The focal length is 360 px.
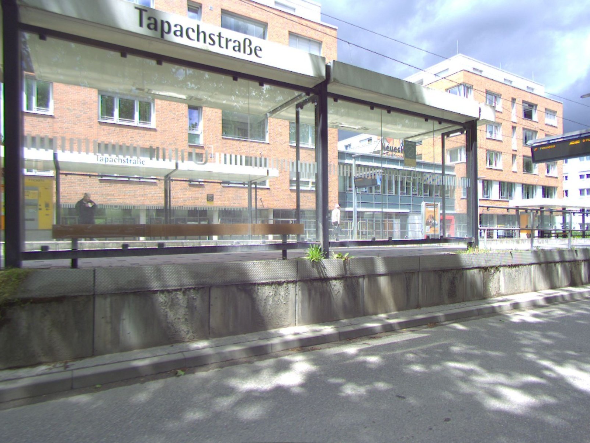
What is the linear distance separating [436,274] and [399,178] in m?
1.77

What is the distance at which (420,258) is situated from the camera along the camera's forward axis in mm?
6165

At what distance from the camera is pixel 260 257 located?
502 centimetres

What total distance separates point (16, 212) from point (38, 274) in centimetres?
60

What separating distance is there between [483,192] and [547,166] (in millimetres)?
12300

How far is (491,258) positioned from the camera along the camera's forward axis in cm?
729

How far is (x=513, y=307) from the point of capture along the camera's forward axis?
22.1 feet

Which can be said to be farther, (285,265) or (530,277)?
(530,277)

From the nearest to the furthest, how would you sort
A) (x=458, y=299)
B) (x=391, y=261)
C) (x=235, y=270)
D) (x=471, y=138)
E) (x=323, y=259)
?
(x=235, y=270) → (x=323, y=259) → (x=391, y=261) → (x=458, y=299) → (x=471, y=138)

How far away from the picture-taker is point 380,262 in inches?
222

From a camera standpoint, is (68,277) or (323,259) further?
(323,259)

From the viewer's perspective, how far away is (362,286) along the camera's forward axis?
215 inches

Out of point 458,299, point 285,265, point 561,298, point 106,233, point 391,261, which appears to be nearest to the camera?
point 106,233

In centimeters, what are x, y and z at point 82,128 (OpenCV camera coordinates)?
(-1043, -438, 1752)

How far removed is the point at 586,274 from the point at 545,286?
7.18 feet

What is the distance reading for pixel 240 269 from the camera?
4425mm

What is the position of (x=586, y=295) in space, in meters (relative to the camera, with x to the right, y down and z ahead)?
(6.30, 1.54, 8.01)

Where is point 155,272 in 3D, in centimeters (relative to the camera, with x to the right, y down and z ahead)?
(-152, 54, 391)

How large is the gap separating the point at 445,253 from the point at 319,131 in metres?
3.19

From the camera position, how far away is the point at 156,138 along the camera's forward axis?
63.5 feet

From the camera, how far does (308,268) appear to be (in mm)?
4934

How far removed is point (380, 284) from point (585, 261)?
7272 mm
